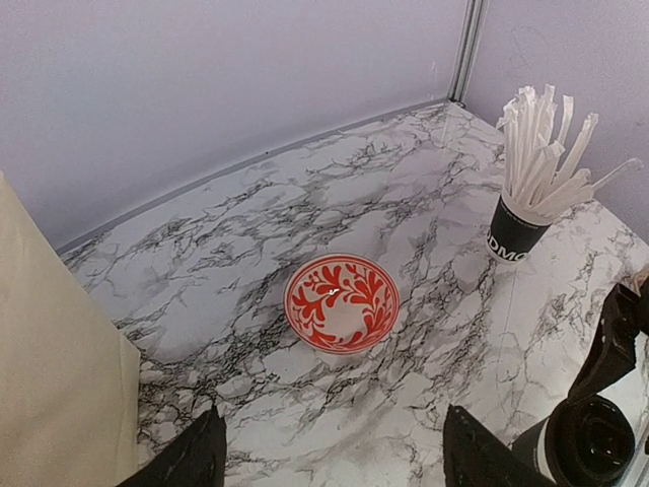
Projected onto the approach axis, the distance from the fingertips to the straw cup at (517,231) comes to 0.297 m.
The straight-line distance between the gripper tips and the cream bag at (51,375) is 0.213 m.
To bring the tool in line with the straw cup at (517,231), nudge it right.
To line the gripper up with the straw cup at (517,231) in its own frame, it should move 0.231 m right and 0.052 m down.
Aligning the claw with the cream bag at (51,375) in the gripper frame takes 0.195 m left and 0.063 m down.
